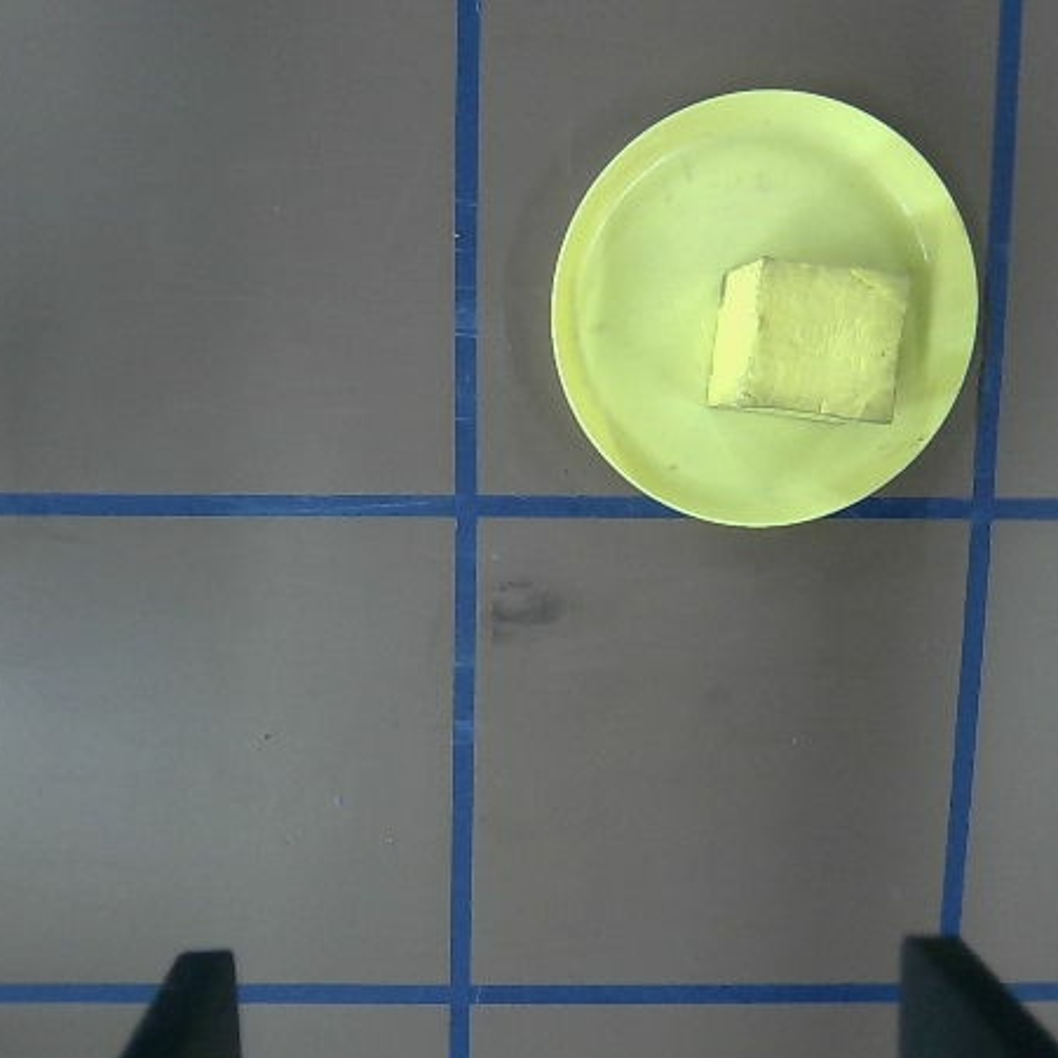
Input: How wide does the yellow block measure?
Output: Around 8.0 cm.
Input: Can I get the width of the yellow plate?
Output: Around 18.5 cm.
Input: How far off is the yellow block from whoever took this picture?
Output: Around 42.8 cm.
